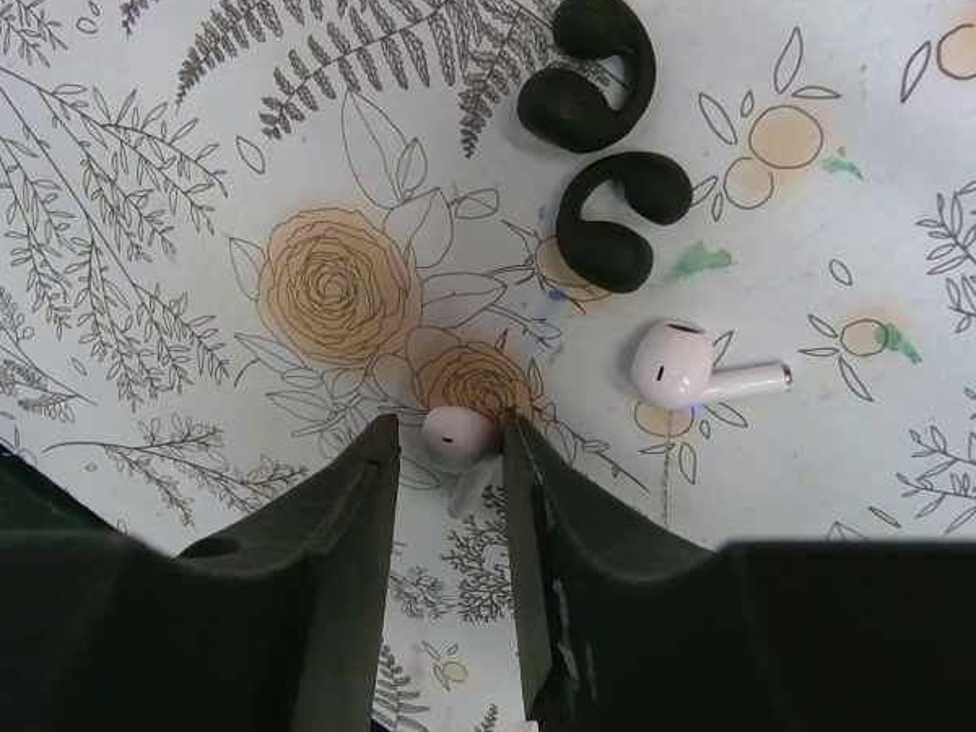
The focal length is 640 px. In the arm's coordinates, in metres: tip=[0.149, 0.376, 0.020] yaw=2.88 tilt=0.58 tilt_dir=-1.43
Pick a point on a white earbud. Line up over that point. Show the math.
White earbud: pixel (459, 435)
Where the gripper would land: (450, 430)
Gap right in the picture ≈ 0.003 m
Gap up in the picture ≈ 0.000 m
Picture right, in the arm's axes = (cos(yaw), sin(yaw)) = (cos(2.88), sin(2.88)) = (-0.966, 0.259)
Picture up, in the arm's axes = (-sin(yaw), cos(yaw)) = (-0.259, -0.966)
Move = gap right · picture right + gap up · picture up = 0.003 · (-0.966, 0.259) + 0.000 · (-0.259, -0.966) = (-0.003, 0.001) m
New position = tip + move = (0.149, 0.376) + (-0.003, 0.001) = (0.146, 0.377) m
Length of the move = √((-0.003)² + 0.001²) = 0.003 m
Lined up already (within 0.02 m)? 0.003 < 0.02, so yes
